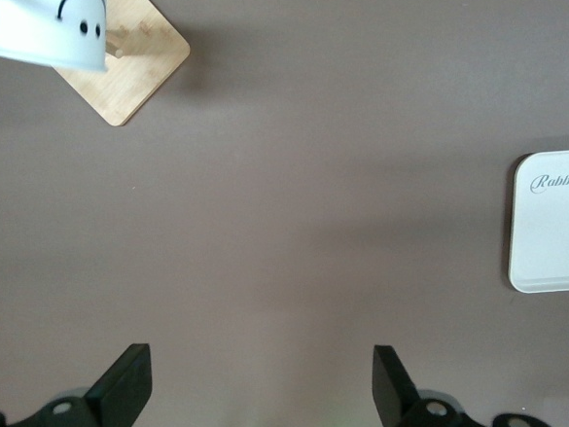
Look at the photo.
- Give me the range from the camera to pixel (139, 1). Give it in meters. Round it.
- 0.51 m
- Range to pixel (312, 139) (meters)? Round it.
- 0.55 m
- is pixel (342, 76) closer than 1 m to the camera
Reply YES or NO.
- YES
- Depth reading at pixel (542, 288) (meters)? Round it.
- 0.59 m
